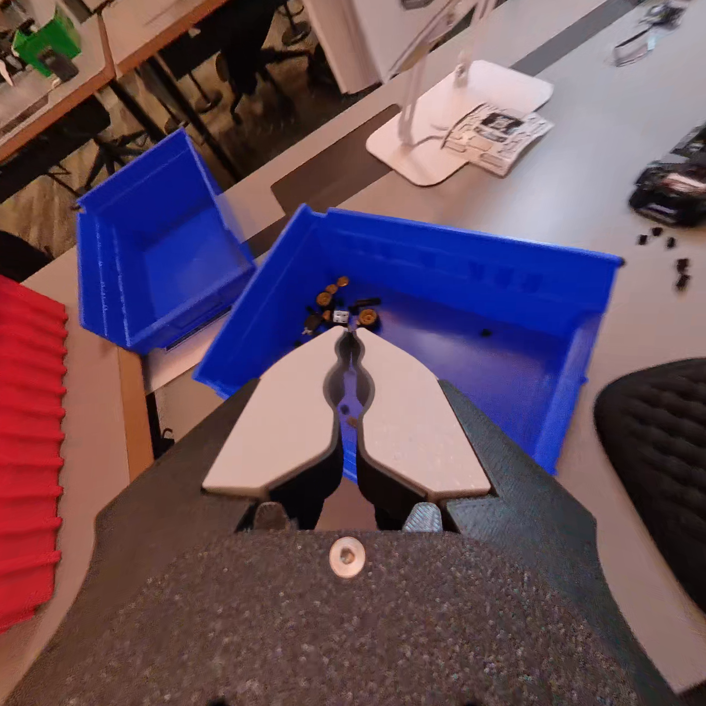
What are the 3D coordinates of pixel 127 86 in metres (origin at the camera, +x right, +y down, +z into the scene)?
(-2.011, -2.371, 2.640)

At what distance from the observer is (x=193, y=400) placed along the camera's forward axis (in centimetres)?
39.0

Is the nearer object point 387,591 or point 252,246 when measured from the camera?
point 387,591

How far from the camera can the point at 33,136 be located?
1.109 metres

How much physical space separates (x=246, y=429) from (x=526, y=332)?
0.297 m

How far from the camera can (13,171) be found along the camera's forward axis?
1220 millimetres

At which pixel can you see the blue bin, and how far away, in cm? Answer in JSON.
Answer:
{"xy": [477, 244], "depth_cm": 24.4}

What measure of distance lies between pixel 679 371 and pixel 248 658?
0.341m

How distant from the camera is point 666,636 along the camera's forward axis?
20.0 centimetres

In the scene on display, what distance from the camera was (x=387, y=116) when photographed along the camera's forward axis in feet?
1.605

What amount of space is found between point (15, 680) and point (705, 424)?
602 mm

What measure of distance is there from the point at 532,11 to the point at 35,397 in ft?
2.970

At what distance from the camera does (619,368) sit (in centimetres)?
26.4

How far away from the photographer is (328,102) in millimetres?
1797

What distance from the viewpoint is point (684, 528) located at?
204mm

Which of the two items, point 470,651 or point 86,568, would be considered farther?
point 86,568

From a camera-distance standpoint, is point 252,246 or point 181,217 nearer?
point 252,246

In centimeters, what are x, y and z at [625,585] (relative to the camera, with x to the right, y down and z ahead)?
(19.7, 16.8, 21.4)
